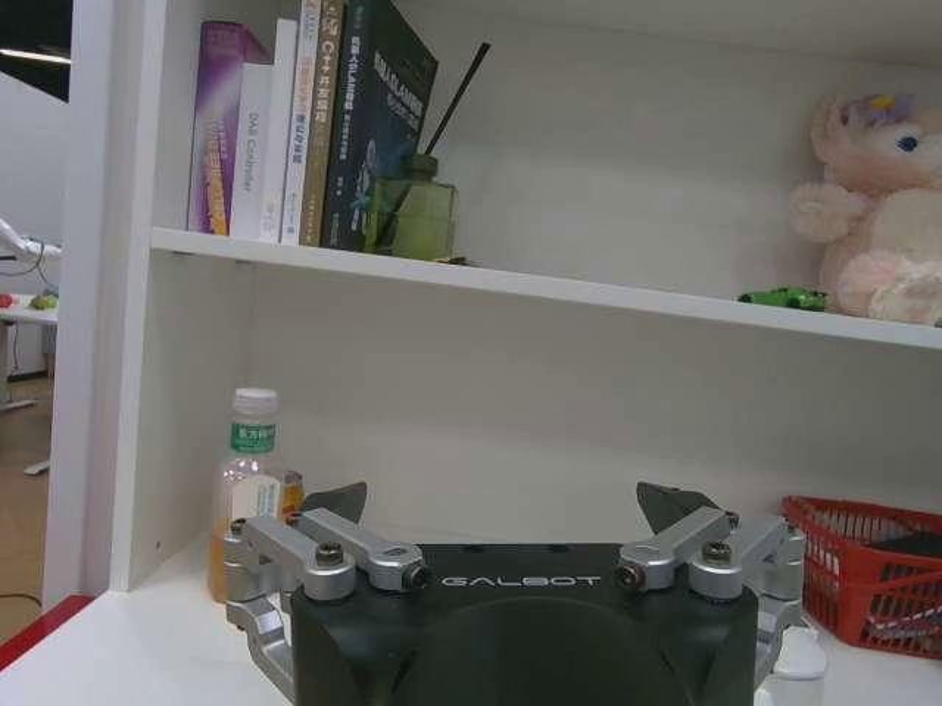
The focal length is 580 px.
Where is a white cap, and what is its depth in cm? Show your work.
Pixel: (250, 400)
Edges: (233, 402), (277, 402)
Span in the image = 277 - 233 = 44 px
Real span ≈ 4.0 cm
Depth = focal length * real span / span in the image = 580 * 4.0 / 44 = 52.7 cm
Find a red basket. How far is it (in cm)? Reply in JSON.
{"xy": [875, 596], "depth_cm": 60.6}
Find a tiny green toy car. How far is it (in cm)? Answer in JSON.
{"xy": [792, 297], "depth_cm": 55.9}
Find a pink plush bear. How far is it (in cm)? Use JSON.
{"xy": [875, 209], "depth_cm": 63.5}
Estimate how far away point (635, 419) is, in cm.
76.6
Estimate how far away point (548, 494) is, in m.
0.78
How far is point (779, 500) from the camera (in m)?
0.77
